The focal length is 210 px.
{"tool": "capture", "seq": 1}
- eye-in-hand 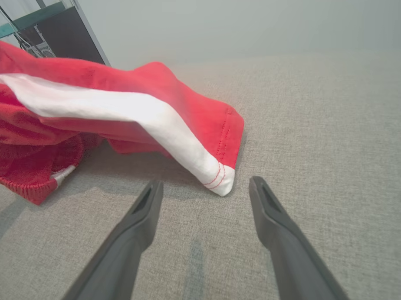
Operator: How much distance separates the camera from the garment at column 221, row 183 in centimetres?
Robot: 14.4 centimeters
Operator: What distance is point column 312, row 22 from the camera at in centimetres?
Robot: 52.8 centimeters
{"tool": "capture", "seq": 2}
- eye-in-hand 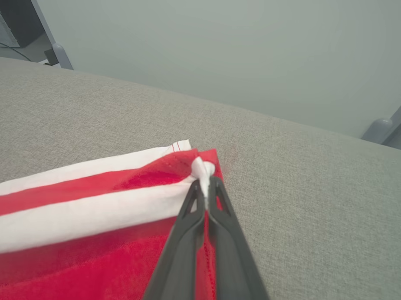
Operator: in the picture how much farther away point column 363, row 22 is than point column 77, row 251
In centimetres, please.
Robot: 22.9 centimeters
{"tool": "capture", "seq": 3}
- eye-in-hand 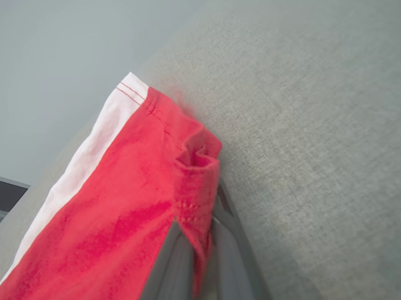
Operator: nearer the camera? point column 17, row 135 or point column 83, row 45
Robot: point column 83, row 45
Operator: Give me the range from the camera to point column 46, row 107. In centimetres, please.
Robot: 58.8 centimeters
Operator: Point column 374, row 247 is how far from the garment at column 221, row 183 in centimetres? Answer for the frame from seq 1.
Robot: 9.1 centimeters
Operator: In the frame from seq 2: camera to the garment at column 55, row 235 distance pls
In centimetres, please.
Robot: 14.5 centimeters
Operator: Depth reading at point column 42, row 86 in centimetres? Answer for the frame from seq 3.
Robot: 54.6 centimeters
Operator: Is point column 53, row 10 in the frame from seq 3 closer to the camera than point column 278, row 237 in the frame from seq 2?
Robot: no
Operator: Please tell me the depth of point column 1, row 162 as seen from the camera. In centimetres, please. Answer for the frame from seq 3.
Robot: 67.2 centimeters
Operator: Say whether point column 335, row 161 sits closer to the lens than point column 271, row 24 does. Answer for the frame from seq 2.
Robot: yes
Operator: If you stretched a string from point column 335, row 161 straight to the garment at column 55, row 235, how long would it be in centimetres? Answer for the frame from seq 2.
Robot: 26.1 centimeters
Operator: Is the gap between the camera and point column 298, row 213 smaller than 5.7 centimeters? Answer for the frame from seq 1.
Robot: no
